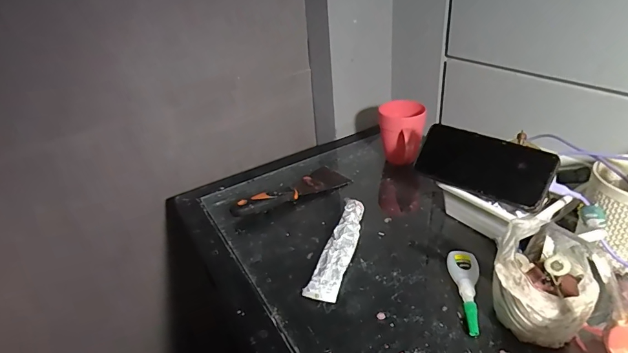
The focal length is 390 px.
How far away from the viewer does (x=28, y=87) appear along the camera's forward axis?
0.53 metres

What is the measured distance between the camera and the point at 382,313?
43.0 centimetres

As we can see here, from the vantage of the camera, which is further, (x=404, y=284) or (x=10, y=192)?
(x=10, y=192)

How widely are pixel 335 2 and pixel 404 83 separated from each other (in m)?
0.20

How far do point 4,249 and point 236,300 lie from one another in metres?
0.44

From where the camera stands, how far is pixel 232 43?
68.3 centimetres

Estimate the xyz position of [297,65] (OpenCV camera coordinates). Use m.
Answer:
(-0.033, -0.220, 0.763)

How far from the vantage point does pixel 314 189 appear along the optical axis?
638 millimetres

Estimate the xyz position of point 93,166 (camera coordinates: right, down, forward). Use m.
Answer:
(-0.352, -0.016, 0.615)

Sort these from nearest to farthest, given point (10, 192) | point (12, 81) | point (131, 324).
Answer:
point (12, 81)
point (10, 192)
point (131, 324)

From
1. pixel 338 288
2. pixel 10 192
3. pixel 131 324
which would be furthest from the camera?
pixel 131 324

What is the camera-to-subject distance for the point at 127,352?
0.81m

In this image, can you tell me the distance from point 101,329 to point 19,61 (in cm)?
53.3

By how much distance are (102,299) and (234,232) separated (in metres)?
0.38

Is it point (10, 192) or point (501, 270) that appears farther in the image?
point (10, 192)

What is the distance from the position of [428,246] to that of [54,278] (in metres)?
0.66

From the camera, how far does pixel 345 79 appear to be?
0.77 m

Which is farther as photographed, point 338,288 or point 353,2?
point 353,2

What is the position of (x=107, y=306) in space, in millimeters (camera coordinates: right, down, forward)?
(-411, 259, 767)

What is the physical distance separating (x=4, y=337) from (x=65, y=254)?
18.5cm

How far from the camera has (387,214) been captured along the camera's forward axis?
585 millimetres

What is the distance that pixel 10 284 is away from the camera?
67.1 cm

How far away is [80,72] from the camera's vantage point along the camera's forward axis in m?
0.55
